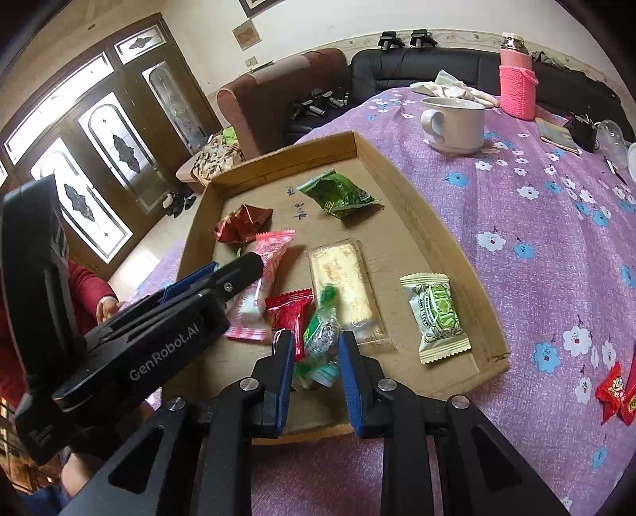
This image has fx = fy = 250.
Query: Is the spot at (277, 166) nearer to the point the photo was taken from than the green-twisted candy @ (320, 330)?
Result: No.
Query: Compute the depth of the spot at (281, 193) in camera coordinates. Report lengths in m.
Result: 0.281 m.
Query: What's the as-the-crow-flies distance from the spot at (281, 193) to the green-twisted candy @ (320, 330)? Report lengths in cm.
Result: 20.2 cm.
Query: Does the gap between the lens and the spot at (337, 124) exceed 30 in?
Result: No.
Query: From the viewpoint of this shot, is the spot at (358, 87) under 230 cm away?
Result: Yes.
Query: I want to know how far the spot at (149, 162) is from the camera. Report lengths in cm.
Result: 217.5 cm.
